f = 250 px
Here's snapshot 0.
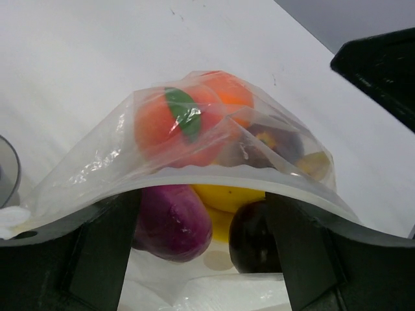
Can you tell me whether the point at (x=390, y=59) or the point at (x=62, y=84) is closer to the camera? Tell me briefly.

Should be the point at (x=390, y=59).

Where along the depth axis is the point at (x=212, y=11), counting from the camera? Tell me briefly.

About 45.5 cm from the camera.

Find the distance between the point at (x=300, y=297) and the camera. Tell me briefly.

Estimated at 9.9 cm.

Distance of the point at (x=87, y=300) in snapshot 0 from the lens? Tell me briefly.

Roughly 8.3 cm from the viewpoint.

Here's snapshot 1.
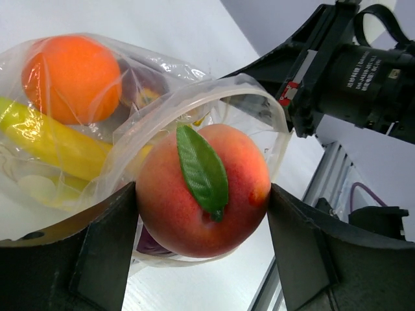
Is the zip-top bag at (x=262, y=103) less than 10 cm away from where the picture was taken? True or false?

False

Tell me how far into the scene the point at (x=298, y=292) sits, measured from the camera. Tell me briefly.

9.7 cm.

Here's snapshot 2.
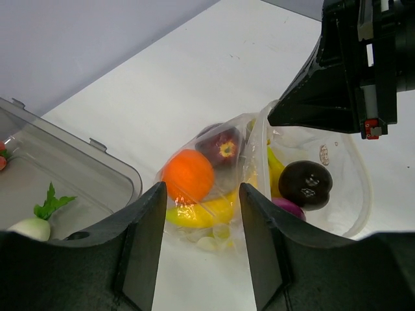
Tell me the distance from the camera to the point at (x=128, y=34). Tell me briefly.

About 60.7 cm from the camera.

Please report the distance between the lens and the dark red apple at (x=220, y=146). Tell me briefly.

Its depth is about 35.3 cm.

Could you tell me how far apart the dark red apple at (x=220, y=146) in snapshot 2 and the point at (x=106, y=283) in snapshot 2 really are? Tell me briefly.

Straight line: 30.0 cm.

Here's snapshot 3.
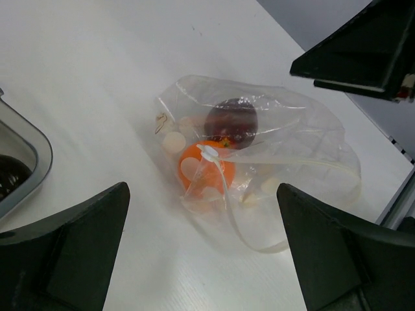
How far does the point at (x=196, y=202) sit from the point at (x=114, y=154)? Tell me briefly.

Straight line: 13.1 cm.

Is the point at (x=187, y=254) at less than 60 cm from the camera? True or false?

True

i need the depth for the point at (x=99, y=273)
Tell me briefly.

I'd say 10.7 cm.

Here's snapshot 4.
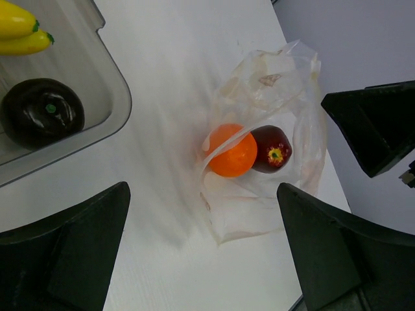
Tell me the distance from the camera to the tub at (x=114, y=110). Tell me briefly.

Roughly 22.1 cm.

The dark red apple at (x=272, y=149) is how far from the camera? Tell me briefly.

The depth is 37.1 cm.

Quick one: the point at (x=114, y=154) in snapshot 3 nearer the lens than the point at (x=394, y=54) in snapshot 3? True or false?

False

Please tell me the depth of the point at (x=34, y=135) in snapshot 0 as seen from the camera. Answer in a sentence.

The camera is 27.9 cm from the point at (x=34, y=135) in snapshot 0.

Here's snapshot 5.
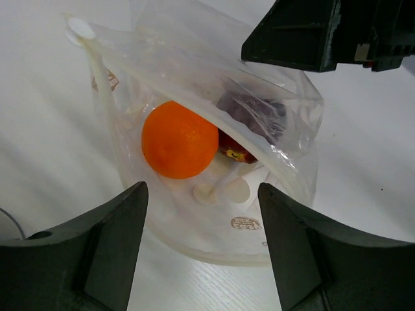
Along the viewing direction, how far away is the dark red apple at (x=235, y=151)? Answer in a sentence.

The camera is 26.7 cm from the dark red apple at (x=235, y=151).

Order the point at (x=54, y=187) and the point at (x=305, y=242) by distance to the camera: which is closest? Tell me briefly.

I'd say the point at (x=305, y=242).

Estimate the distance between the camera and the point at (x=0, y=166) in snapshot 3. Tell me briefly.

The point at (x=0, y=166) in snapshot 3 sits about 24.2 cm away.

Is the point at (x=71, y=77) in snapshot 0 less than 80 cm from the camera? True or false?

True

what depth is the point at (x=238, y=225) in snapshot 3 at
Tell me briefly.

Maybe 35.8 cm.

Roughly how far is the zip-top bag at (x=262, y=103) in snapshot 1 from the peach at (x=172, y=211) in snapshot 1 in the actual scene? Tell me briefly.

It comes to 13.7 cm.

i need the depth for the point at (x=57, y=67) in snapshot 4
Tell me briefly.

It's 28.3 cm away.

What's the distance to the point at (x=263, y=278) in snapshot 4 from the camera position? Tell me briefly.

Roughly 39.3 cm from the viewpoint.

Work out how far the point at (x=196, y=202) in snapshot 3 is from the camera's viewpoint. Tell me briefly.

Depth: 35.1 cm.

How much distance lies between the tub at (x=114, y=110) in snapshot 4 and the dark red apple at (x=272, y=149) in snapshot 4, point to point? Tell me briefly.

approx 23.4 cm

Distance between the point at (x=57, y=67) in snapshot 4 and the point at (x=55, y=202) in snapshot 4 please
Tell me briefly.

About 15.2 cm.

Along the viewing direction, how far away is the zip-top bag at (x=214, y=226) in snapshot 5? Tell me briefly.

Estimated at 26.8 cm.

